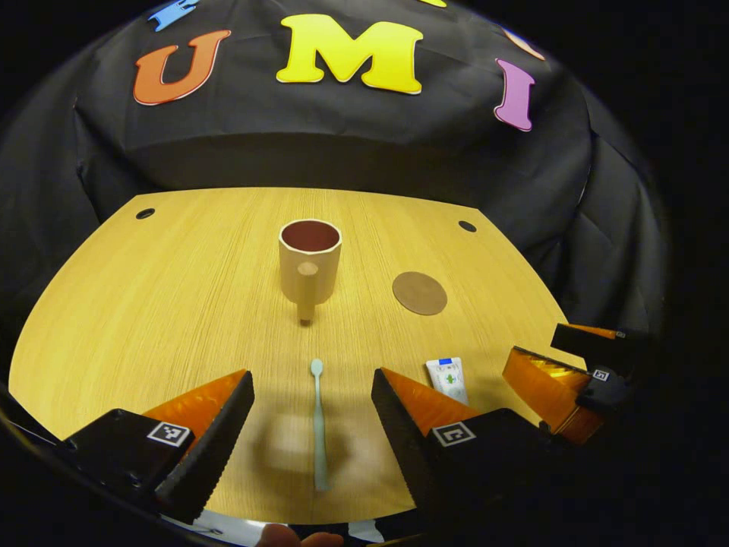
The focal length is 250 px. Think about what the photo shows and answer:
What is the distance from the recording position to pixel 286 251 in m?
0.26

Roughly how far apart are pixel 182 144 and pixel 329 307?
1.828 feet

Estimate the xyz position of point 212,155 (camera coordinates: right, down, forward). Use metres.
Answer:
(-0.344, -0.330, 0.433)

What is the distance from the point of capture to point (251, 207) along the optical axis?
0.49m

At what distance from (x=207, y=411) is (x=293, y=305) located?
24.7cm

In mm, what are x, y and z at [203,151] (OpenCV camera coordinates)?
(-361, -340, 417)

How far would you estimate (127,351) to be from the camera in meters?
0.19

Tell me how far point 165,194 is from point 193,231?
0.30 meters

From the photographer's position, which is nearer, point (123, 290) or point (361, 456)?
point (361, 456)

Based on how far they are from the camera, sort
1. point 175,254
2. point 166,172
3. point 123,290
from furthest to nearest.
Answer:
point 166,172, point 175,254, point 123,290

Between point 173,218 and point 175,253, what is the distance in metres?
0.16

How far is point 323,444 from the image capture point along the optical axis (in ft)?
0.63

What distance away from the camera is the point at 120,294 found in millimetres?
247

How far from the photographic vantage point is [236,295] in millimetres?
312

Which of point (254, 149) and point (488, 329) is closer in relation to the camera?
point (488, 329)

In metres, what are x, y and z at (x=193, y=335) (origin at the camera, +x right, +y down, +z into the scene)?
(-0.217, 0.092, 0.248)

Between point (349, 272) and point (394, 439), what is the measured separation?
0.31 meters

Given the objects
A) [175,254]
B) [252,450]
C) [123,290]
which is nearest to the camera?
[252,450]

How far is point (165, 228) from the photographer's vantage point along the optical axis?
38.8 cm

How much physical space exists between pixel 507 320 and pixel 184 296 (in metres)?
0.53

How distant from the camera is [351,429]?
213 mm

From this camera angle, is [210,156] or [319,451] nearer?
[319,451]

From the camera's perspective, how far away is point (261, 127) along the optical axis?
41.4cm
